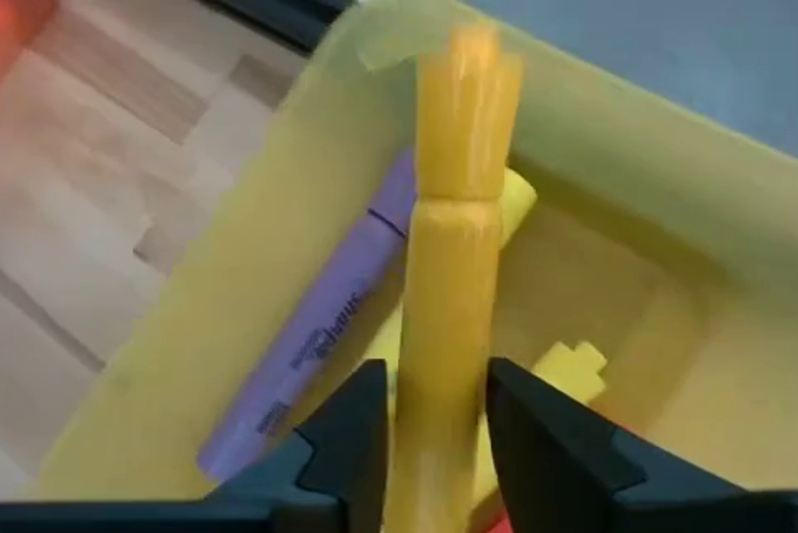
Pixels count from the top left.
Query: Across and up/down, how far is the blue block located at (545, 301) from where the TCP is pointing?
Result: Blue block not visible
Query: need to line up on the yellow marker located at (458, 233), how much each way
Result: Right: 0.0 centimetres; up: 3.3 centimetres
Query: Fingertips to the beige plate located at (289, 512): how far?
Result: Beige plate not visible
